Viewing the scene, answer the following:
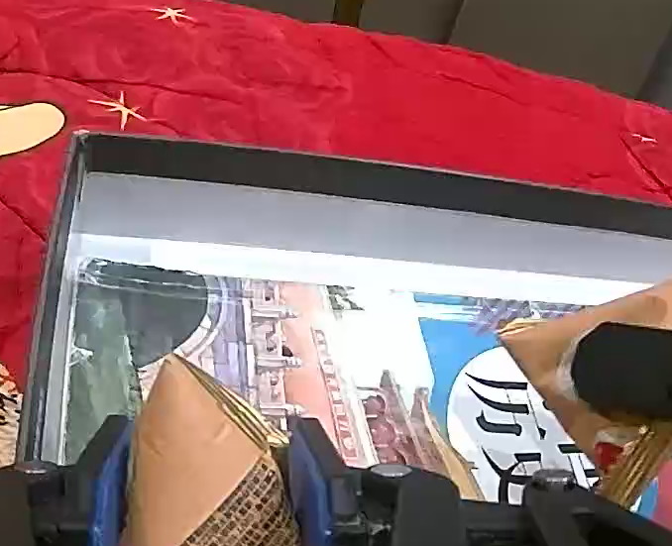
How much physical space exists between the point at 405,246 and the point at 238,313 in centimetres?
6.5

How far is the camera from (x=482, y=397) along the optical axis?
0.22m

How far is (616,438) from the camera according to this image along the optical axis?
154mm

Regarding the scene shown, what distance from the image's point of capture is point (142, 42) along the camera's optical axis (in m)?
0.32

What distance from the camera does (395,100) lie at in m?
0.34

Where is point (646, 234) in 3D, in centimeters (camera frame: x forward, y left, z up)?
(27.8, -12.5, 1.5)

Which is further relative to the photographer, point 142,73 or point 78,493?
point 142,73

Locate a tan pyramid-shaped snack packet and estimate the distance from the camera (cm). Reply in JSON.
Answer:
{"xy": [205, 492], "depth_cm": 12.0}

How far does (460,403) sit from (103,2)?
25.9 cm

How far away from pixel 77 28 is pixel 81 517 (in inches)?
10.97

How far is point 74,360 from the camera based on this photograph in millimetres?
183

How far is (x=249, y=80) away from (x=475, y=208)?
0.13 metres

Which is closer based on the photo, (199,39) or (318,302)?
(318,302)

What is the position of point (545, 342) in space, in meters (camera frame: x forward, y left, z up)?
(0.173, -0.051, -0.016)

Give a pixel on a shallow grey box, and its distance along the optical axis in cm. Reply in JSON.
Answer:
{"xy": [413, 180], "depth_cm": 24.1}

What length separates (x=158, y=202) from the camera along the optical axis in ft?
0.71

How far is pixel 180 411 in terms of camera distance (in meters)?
0.13

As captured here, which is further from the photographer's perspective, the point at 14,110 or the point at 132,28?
the point at 132,28

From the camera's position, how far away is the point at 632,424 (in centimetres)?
15.1
